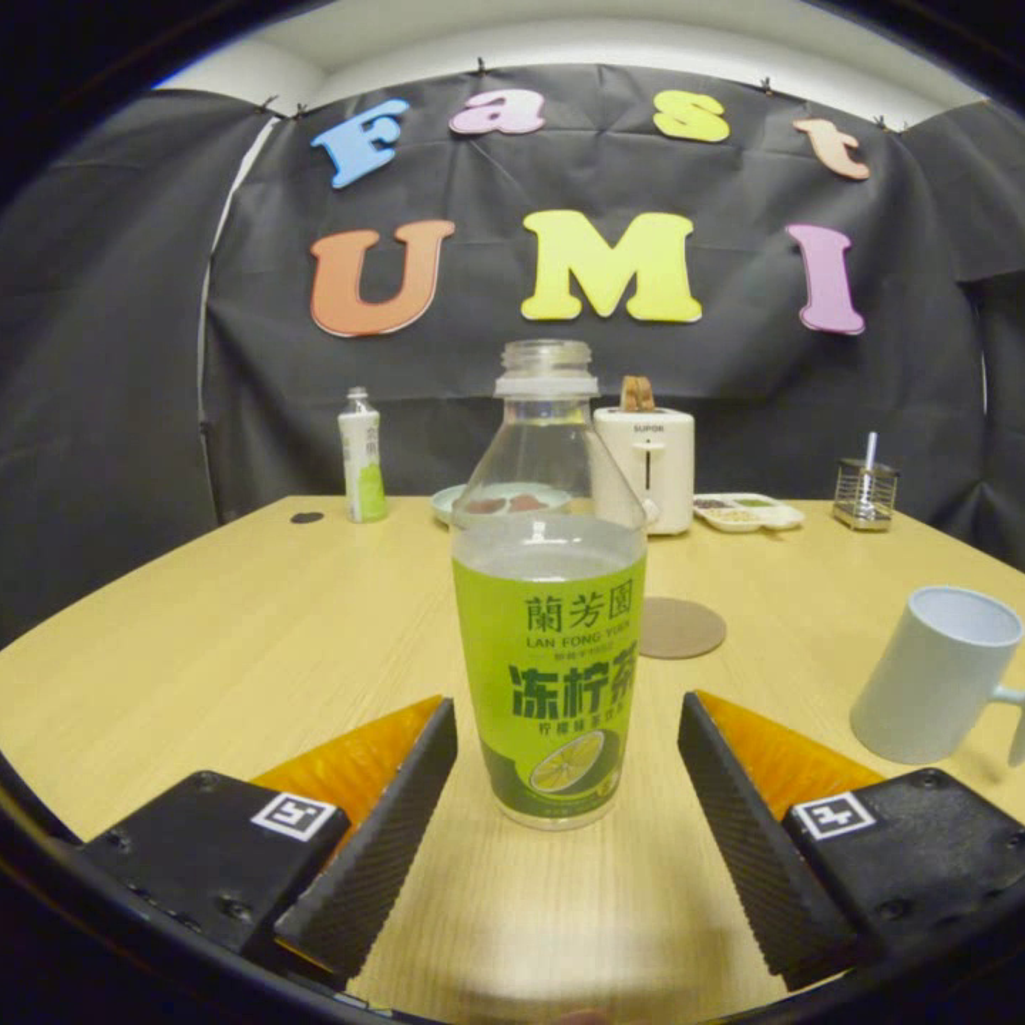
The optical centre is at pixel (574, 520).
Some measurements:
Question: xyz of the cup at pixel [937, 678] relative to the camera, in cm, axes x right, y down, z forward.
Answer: 18.0, 8.9, 15.8

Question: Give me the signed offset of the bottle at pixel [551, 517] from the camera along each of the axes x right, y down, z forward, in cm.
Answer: -0.6, -0.1, 12.0

